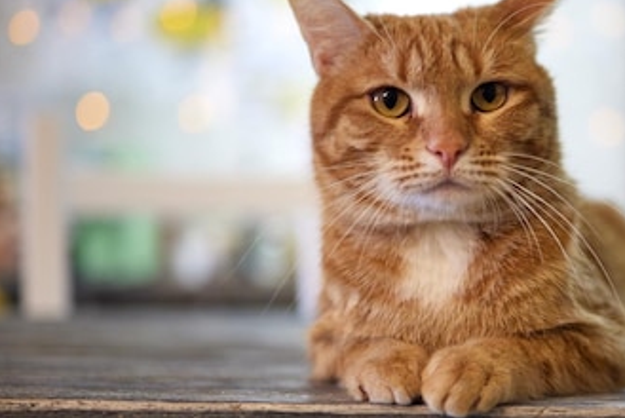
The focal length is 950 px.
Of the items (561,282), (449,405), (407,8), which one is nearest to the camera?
(449,405)

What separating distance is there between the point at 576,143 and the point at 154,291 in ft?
6.19

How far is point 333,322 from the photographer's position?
3.68ft

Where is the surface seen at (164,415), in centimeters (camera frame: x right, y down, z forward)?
(-14, 19, 90)

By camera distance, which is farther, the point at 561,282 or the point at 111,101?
the point at 111,101

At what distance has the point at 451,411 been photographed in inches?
33.3

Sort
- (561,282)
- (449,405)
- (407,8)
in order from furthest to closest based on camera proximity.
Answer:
(407,8) > (561,282) > (449,405)

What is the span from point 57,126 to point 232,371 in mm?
1439

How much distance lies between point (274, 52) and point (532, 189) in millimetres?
3167

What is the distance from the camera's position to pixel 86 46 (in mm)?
4185

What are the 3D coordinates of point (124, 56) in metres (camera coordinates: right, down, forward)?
(-0.79, -0.65, 4.18)

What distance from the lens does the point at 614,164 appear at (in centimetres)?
400

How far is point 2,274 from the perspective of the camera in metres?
3.87

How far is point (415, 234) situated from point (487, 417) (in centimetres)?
26

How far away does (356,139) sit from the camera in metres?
1.08

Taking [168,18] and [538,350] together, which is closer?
[538,350]

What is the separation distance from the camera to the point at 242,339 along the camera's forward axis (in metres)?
1.76

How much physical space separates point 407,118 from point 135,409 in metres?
0.42

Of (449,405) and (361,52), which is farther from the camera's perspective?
(361,52)

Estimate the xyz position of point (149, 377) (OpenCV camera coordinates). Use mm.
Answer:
(-192, 200, 1154)

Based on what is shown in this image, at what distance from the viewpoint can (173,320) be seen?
2.38 meters

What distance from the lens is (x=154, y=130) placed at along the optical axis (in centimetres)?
417

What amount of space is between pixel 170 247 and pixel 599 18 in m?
2.07
